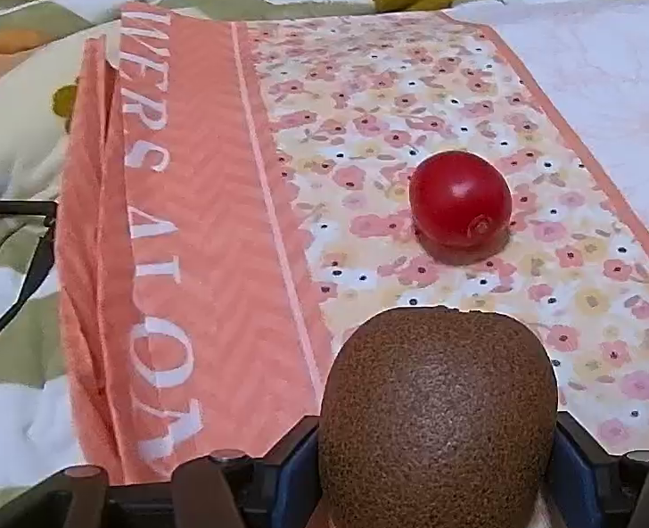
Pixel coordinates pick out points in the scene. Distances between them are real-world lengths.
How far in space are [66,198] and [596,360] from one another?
0.173 metres

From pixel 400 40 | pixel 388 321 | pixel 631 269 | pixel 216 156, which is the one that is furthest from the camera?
pixel 400 40

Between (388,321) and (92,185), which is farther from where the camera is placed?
(92,185)

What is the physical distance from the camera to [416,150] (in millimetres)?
240

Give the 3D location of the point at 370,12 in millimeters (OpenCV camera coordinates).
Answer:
(41, -259, 654)

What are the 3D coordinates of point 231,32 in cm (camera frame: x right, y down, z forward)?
(-5.2, -12.0, 33.3)

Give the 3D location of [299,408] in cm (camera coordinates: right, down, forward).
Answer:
(-0.7, 4.0, 18.1)

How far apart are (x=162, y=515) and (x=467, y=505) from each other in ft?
0.187

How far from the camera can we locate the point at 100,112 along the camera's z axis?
0.826 ft

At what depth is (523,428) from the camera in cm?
12.5

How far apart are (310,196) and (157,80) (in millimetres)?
110

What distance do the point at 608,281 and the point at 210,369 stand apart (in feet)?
0.405

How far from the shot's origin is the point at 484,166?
0.201 m

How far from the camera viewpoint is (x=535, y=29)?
284 mm

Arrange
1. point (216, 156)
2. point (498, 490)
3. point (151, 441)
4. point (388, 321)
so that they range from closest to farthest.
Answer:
point (498, 490)
point (388, 321)
point (151, 441)
point (216, 156)

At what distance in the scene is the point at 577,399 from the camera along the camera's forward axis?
0.170 meters

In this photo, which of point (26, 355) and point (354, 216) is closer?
point (354, 216)

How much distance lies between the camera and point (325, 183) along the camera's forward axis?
234 mm

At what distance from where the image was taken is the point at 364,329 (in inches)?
5.73

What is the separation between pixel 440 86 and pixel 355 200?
7.1 cm

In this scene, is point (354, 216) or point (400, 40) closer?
point (354, 216)

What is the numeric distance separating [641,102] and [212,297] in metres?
0.183

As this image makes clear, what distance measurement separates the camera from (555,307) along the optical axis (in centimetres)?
18.9
